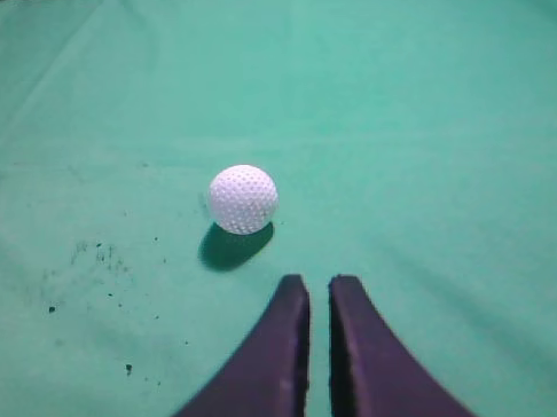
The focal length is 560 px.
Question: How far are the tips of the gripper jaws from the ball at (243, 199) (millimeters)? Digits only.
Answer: 190

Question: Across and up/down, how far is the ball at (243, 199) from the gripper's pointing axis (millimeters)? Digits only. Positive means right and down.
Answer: [-35, 77]

